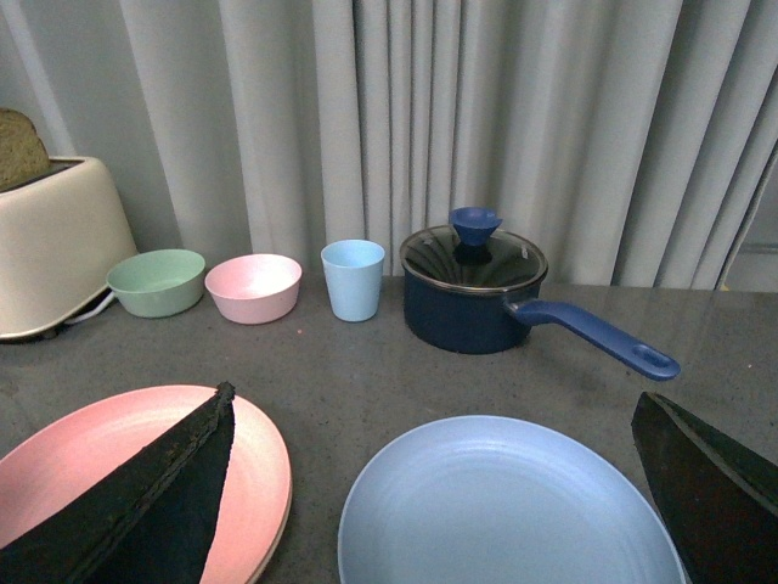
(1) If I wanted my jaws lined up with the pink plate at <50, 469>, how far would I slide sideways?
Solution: Left 28.0 centimetres
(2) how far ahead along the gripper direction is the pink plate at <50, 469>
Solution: Approx. 18.7 centimetres
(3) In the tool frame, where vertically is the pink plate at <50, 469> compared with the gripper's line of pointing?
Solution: Down 24.1 centimetres
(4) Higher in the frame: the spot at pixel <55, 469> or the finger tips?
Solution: The finger tips
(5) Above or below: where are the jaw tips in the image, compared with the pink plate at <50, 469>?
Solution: Above
